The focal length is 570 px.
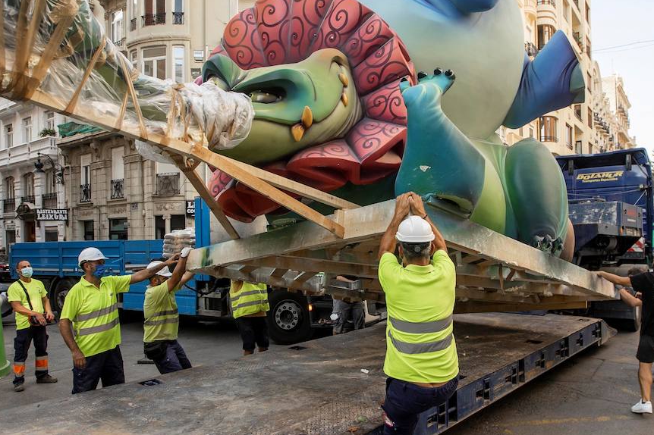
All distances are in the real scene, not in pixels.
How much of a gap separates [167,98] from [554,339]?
4.67 metres

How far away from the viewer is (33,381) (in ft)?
23.6

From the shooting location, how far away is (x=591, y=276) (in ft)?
15.9

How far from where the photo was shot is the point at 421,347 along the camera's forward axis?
2.78 m

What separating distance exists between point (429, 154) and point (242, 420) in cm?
191

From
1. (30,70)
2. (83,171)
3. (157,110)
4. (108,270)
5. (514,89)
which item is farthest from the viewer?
(83,171)

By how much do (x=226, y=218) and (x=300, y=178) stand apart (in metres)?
0.80

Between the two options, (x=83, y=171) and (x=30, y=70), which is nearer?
(x=30, y=70)

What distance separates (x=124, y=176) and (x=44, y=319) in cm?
1542

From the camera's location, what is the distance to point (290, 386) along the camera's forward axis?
4.17 meters

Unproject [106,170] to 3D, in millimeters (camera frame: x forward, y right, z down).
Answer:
(22428, -8250, -1780)

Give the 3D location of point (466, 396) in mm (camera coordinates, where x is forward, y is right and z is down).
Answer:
(3952, 979, 1258)

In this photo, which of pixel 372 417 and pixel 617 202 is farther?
pixel 617 202

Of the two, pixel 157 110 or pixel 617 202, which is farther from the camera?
pixel 617 202

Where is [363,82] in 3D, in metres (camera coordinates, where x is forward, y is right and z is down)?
(3.19, 0.20, -0.75)

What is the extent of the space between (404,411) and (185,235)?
3.58 metres

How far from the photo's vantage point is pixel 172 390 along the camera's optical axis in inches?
161

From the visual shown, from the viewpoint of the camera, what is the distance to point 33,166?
2694cm

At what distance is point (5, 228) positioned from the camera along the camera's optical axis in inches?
1151

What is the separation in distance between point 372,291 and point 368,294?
0.51ft

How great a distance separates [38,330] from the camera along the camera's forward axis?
712 centimetres

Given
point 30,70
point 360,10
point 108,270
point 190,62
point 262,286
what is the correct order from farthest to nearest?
point 190,62
point 108,270
point 262,286
point 360,10
point 30,70

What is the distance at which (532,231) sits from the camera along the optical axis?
13.2 feet
